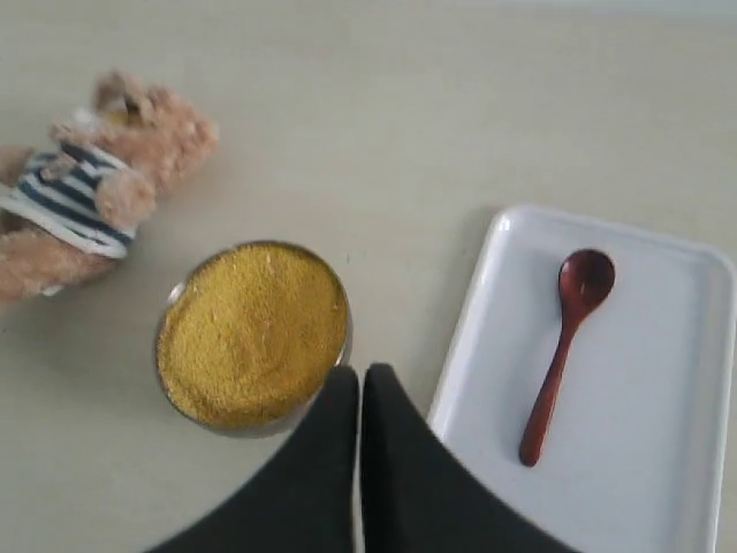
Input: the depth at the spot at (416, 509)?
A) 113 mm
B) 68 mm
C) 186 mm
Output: B
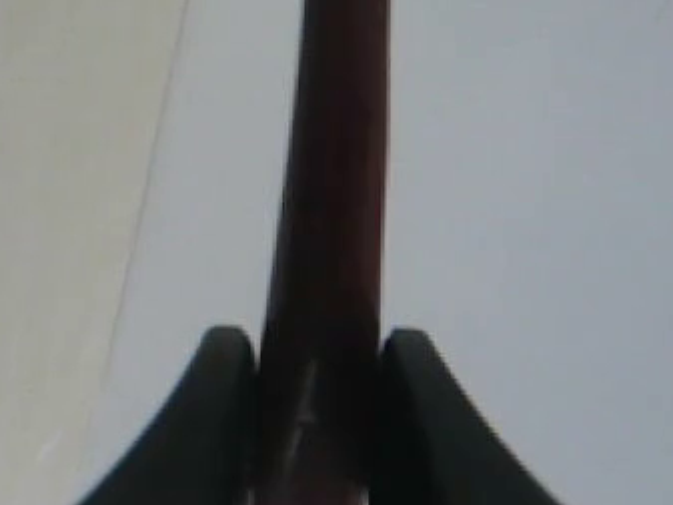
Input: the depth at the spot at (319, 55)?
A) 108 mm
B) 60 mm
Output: A
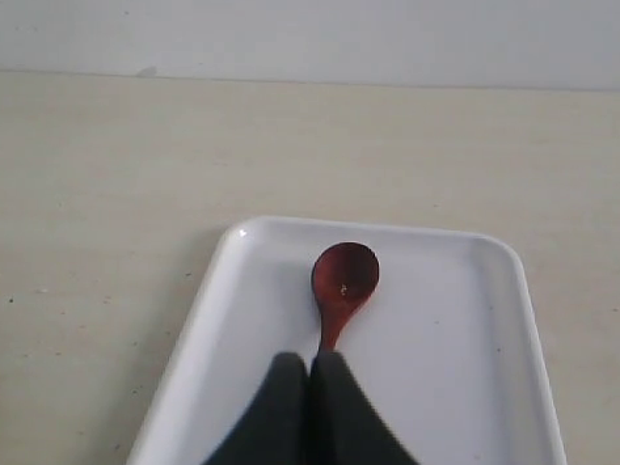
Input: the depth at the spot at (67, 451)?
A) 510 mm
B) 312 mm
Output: B
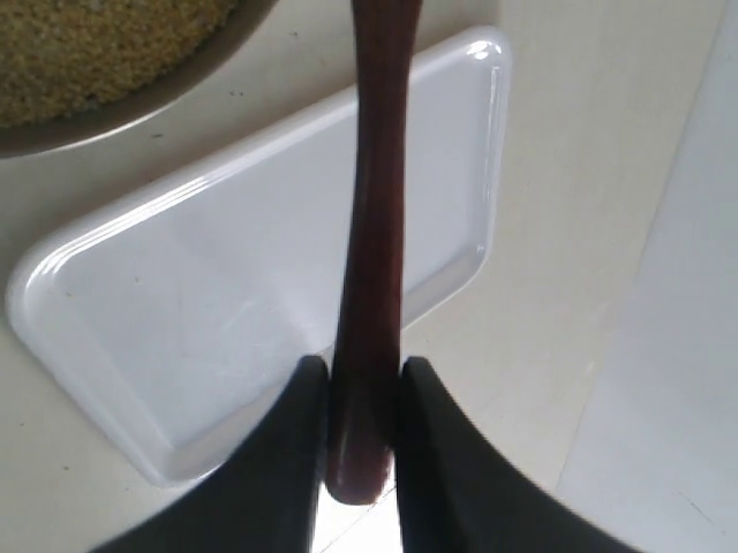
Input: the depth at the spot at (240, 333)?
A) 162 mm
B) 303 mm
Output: B
